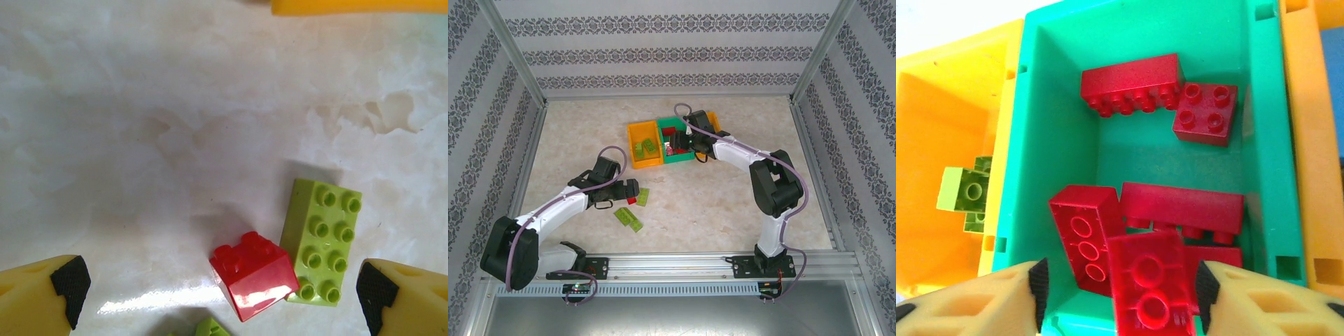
Relative to my gripper, is the green rectangular plastic bin near 1057,105 on the left or the right?
left
Can you confirm the red studded plastic brick near 1148,288 lies to the right of the end effector? Reply YES or NO.
YES
How far must the jaws travel forward to reach the level of the green rectangular plastic bin near 1057,105, in cm? Leave out the unit.
9.0
Camera frame question: should the TCP go up or down to point at the red studded plastic brick near 1148,288?
down
